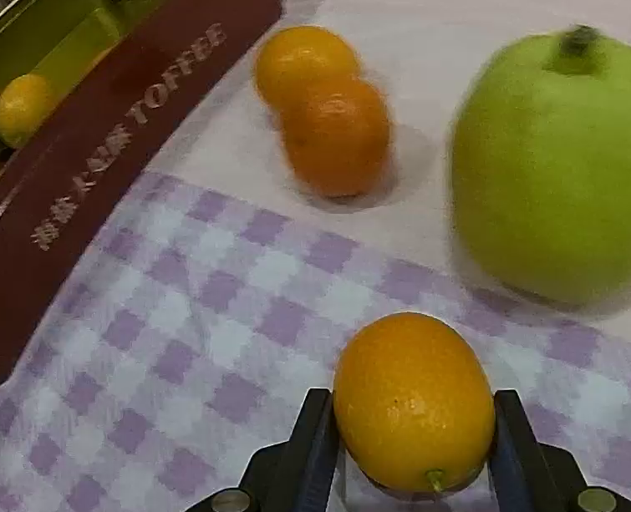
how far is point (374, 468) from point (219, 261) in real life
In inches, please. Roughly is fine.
approximately 4 in
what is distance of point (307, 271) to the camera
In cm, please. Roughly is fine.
approximately 15 cm
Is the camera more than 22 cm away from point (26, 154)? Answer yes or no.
no
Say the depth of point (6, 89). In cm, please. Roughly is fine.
approximately 22 cm
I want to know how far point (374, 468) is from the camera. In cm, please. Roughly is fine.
approximately 10 cm
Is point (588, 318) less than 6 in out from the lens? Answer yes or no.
yes
